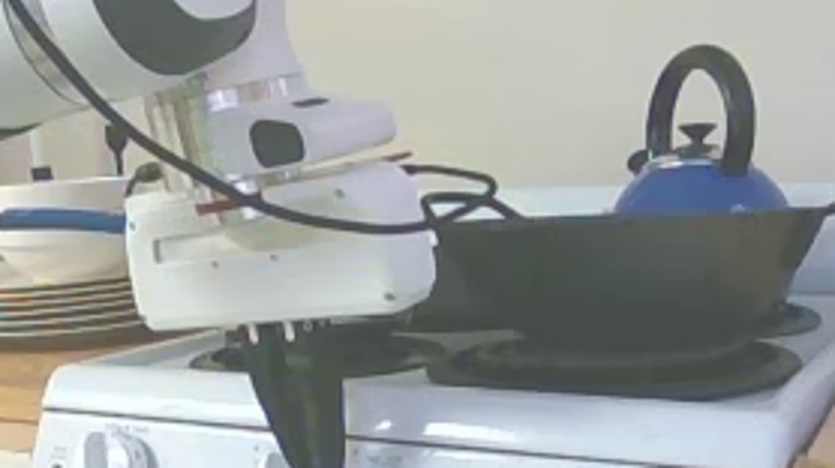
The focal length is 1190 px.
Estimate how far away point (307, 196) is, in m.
0.58
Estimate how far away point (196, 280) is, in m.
0.66
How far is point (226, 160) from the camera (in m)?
0.59
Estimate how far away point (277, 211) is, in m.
0.61
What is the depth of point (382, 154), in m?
0.60
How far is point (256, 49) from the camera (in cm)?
59.8
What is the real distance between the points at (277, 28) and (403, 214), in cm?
12.0
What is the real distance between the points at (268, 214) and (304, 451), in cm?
13.5
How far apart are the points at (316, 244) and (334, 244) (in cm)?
1.2
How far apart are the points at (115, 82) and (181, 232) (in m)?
0.15
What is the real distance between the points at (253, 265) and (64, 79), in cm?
15.1
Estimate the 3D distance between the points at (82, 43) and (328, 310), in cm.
18.2
